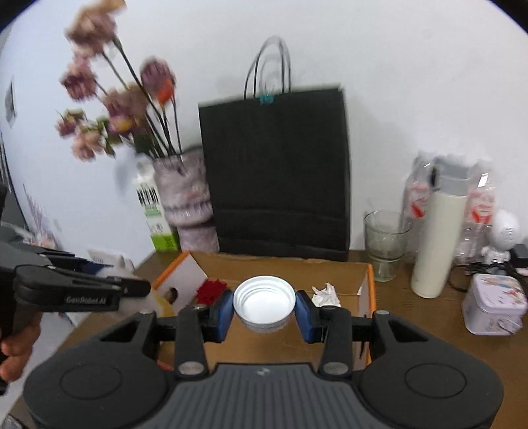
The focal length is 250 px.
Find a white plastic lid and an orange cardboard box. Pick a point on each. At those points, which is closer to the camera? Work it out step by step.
White plastic lid: at (264, 302), depth ≈ 13.4 cm
Orange cardboard box: at (370, 290), depth ≈ 29.8 cm
Comparison: 13.4 < 29.8
Closer: white plastic lid
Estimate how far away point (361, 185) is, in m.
0.443
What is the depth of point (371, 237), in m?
0.385
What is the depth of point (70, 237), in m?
1.101
